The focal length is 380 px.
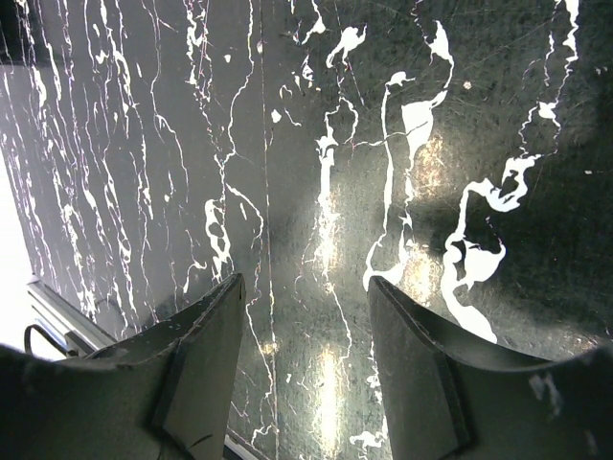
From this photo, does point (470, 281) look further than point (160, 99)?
No

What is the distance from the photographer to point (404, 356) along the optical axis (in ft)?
0.305

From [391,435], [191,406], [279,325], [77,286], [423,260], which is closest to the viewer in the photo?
[191,406]

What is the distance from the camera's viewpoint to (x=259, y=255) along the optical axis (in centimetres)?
23.7

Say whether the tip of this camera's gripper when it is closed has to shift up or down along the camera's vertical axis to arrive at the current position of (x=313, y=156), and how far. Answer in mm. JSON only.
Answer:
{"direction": "up", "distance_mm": 59}

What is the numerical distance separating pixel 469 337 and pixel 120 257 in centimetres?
37.5

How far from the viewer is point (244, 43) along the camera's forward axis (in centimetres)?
20.1

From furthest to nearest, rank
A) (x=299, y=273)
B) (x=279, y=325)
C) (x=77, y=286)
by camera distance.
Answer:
1. (x=77, y=286)
2. (x=279, y=325)
3. (x=299, y=273)

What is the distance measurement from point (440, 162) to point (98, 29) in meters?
0.299

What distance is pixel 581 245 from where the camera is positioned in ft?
0.413

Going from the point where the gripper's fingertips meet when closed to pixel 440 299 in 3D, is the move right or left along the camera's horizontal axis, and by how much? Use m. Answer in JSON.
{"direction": "right", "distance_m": 0.059}

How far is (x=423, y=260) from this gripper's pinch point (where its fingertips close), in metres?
0.055

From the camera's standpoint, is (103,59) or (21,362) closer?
(21,362)

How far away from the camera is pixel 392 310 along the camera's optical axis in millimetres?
105

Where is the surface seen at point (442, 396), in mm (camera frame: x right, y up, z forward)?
(24, -29, 67)

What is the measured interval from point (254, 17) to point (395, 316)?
0.171 meters

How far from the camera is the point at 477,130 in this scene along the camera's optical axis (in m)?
0.138

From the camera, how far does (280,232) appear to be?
219 millimetres

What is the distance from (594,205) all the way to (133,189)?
1.053 ft

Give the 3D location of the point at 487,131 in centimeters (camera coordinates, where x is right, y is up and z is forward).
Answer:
(6.5, 3.7, 13.6)

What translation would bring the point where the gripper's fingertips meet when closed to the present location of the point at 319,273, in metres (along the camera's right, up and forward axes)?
(0.007, -0.002, 0.058)

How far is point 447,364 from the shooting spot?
0.214 ft

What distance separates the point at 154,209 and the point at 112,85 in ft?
0.351

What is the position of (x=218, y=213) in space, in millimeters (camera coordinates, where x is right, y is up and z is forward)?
(-62, 14, 253)

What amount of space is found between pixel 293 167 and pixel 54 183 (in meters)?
0.401

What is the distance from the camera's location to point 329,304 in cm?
20.9

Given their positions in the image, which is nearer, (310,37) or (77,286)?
(310,37)
